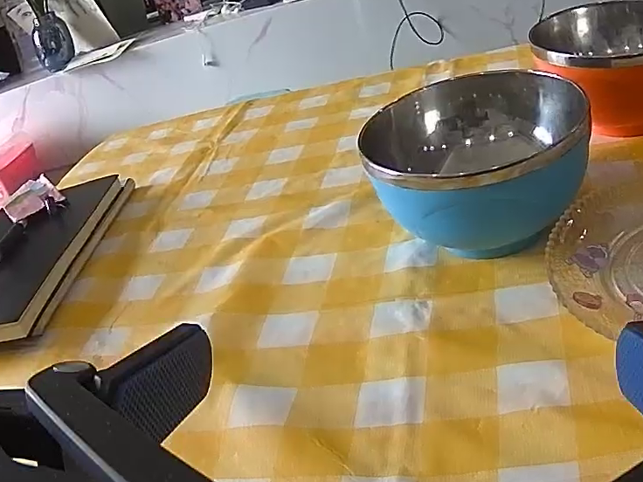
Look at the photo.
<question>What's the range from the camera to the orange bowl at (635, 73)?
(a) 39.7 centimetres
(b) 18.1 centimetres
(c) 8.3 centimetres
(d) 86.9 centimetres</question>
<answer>(a)</answer>
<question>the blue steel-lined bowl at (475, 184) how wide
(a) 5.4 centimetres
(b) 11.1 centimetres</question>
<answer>(b)</answer>
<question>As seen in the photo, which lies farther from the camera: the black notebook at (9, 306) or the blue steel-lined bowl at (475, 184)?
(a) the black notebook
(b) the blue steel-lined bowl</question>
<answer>(a)</answer>
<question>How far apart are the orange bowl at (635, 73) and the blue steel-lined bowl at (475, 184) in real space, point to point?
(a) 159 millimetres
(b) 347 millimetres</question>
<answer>(a)</answer>
